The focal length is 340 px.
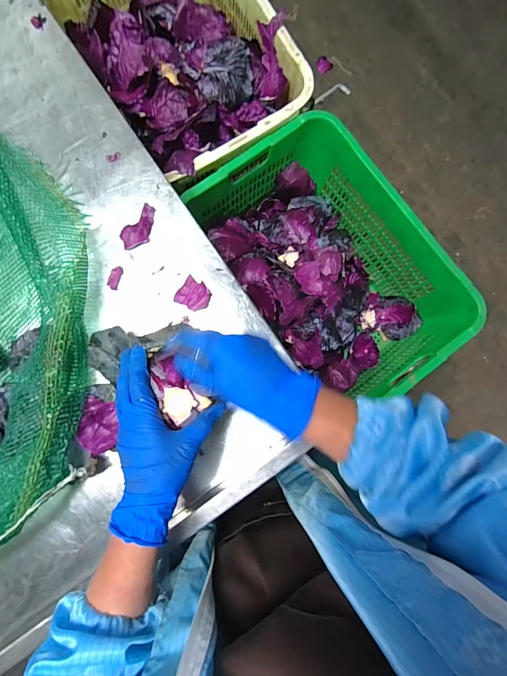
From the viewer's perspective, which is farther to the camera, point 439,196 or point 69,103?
point 439,196

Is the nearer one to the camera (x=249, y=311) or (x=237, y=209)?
(x=249, y=311)

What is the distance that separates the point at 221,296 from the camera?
0.48 metres

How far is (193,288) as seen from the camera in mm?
478

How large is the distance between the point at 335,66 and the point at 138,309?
4.885 feet

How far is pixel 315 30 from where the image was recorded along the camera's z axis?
140.8 cm

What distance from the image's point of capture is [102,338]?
1.458 ft

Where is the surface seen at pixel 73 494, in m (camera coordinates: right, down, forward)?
(-0.238, 0.207, 0.455)

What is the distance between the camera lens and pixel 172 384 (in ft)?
1.19

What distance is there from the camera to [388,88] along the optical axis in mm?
1388

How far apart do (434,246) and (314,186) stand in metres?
0.34

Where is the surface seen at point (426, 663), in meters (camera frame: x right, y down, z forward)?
(0.089, 0.167, 0.177)

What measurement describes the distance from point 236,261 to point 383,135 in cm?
101.0

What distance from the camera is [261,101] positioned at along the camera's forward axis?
2.555ft

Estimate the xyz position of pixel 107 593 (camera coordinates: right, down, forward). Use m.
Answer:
(-0.126, 0.221, 0.297)

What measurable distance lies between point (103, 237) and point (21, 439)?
0.29 metres

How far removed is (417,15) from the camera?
4.659 feet

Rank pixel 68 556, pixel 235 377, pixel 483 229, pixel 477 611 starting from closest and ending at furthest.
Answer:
pixel 477 611
pixel 235 377
pixel 68 556
pixel 483 229

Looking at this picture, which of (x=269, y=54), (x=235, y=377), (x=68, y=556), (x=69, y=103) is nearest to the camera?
(x=235, y=377)

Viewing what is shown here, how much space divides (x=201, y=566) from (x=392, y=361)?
0.67m

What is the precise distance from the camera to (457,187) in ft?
4.39

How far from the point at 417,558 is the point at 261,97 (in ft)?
2.93

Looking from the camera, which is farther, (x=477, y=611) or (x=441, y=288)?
(x=441, y=288)
